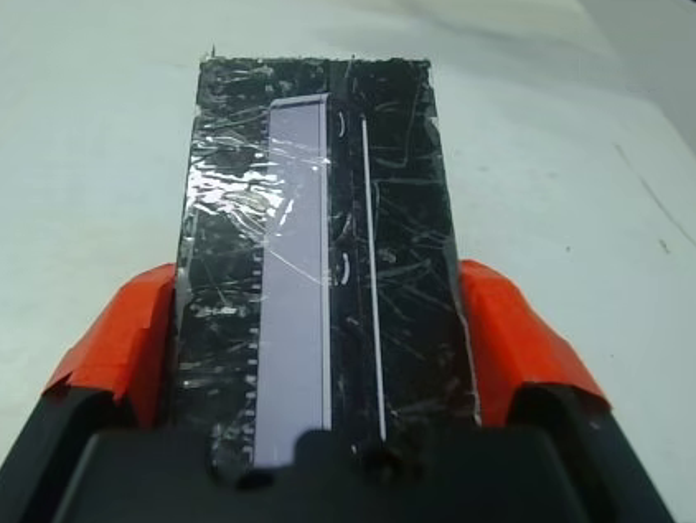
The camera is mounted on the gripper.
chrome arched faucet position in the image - chrome arched faucet not found
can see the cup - no
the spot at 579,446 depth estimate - 72 mm
